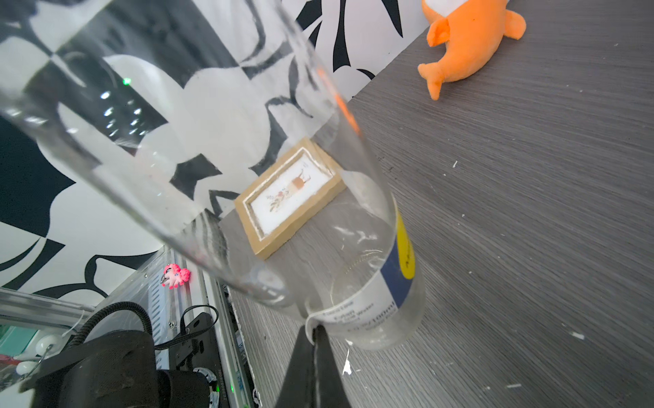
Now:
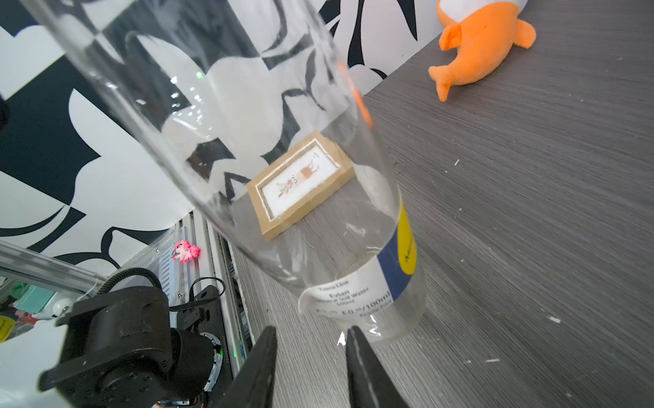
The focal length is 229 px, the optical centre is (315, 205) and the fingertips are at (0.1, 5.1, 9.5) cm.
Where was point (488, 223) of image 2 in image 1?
[494, 229]
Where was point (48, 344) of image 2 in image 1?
out of view
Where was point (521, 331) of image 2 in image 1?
[542, 351]
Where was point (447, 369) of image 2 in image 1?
[465, 397]
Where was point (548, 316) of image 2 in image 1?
[570, 331]
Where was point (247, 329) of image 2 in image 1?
[245, 358]
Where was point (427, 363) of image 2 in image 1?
[443, 392]
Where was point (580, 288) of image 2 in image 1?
[601, 298]
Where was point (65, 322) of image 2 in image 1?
[32, 386]
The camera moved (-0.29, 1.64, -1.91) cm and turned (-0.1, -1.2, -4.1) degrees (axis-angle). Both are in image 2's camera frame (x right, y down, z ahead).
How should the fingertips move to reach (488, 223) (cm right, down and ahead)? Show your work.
Match in image 1: (494, 229)
Lens distortion: small
Corrected for the turn = (494, 229) rotated by (0.1, 1.2, 4.1) degrees = (500, 242)
Disparity in y = 242 - 223 = 19 px
Pixels from centre = 242 - 205 = 37 px
Depth = (focal length · move down - pixels from centre · move ahead) / disparity = (229 · 1.64 - 37 · (-1.91)) / 19 = (375.56 - (-70.67)) / 19 = 446.23 / 19 = 23.5 cm
Right of the camera ≈ 17.8 cm
Down from the camera ≈ 1.7 cm
From the fingertips = (right, down, depth) - fingertips = (17.8, 1.7, 23.5) - (0.1, 5.1, 9.5) = (17.7, -3.4, 14.0) cm
Between the fingers? no
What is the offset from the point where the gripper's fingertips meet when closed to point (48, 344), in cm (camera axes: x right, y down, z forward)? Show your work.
Match in image 1: out of view, so can't triangulate
Depth by eye ≈ 17.5 cm
Right of the camera ≈ -20.4 cm
Down from the camera ≈ 10.0 cm
From the fingertips = (right, down, depth) - fingertips = (-20.4, 10.0, 17.5) - (0.1, 5.1, 9.5) = (-20.5, 4.9, 8.0) cm
Between the fingers? no
